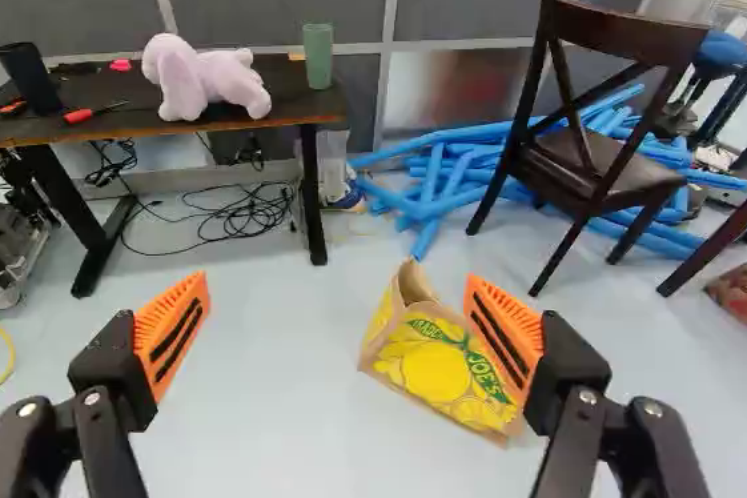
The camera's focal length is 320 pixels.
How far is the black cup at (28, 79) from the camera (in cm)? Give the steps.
Actual size ≈ 7.7 cm
Edge pixels: (17, 85), (45, 71)
Apparent size = sqrt((45 - 17)^2 + (85 - 71)^2) = 31 px
Distance from the camera = focal length * actual size / apparent size = 320 * 7.7 / 31 = 79.5 cm
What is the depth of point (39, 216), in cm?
126.5
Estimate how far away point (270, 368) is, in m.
0.99
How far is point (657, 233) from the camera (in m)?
1.35
